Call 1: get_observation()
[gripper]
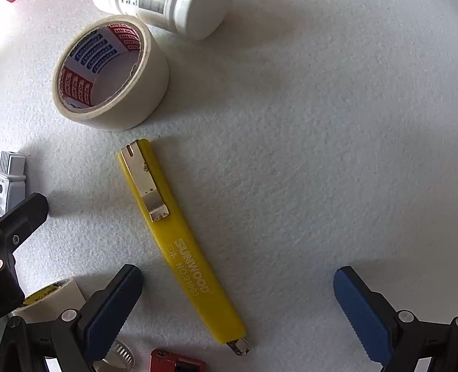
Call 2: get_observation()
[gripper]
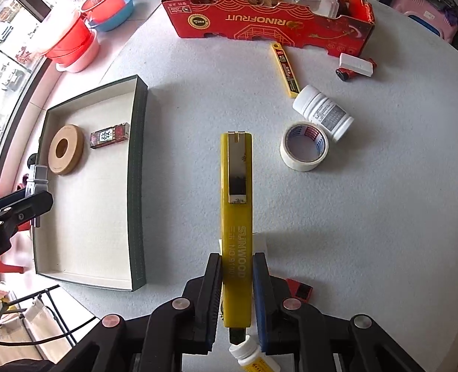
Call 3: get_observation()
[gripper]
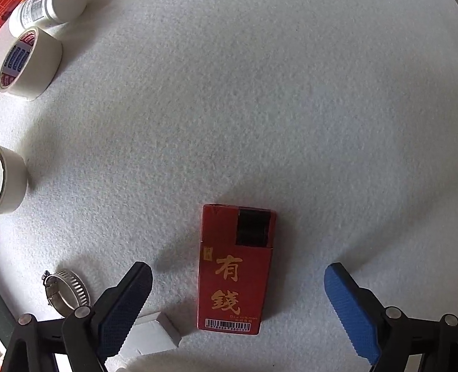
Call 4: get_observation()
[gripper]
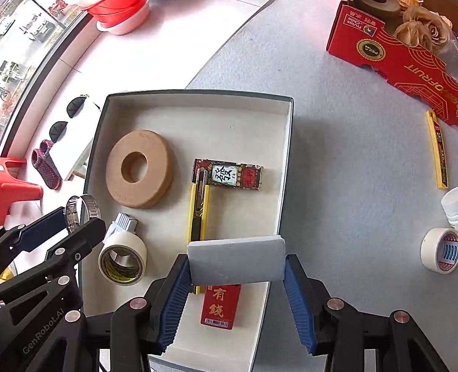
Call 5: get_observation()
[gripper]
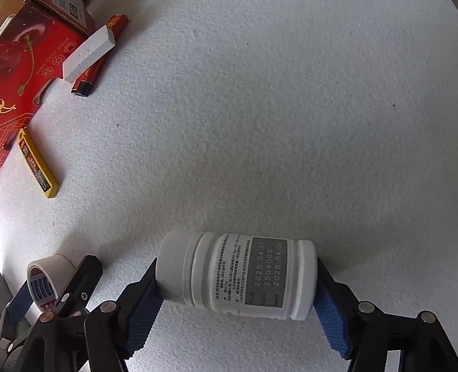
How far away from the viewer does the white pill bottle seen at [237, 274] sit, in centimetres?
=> 9.2
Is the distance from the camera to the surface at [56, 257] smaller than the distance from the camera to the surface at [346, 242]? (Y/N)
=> N.
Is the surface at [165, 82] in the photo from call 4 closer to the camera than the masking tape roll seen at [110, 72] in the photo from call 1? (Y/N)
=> N.
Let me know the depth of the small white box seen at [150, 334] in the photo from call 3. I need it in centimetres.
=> 10.7
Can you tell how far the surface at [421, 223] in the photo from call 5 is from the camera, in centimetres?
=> 10.7
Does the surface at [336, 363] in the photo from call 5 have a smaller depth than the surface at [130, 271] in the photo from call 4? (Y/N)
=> Y.
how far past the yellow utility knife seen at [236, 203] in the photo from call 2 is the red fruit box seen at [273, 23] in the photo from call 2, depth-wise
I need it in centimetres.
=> 14.0
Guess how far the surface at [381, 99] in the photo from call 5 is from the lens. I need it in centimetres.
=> 11.2
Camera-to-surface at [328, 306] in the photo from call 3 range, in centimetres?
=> 10.8
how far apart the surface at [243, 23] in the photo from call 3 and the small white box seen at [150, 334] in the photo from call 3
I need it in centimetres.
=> 18.3
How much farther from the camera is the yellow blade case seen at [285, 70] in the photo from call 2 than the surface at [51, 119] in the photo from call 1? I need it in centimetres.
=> 17.3
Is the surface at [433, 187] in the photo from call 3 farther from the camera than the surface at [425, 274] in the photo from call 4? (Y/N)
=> N.
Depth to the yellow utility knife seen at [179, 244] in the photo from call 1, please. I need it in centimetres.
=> 9.7
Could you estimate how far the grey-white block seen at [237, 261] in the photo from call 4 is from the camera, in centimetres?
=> 10.9
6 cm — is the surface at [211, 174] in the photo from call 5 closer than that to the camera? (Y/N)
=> N.
